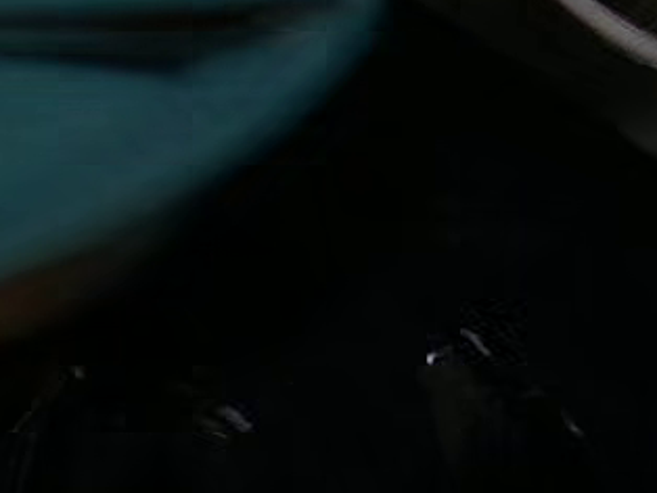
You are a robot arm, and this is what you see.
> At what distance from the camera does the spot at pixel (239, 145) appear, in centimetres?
12.4 centimetres.
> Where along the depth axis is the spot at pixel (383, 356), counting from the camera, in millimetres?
170 millimetres.
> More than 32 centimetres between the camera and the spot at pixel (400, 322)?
No.
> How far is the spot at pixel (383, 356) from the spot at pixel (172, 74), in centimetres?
6.9 centimetres.
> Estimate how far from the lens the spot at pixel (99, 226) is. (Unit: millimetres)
116 millimetres.
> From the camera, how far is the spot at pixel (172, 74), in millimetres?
166 millimetres.
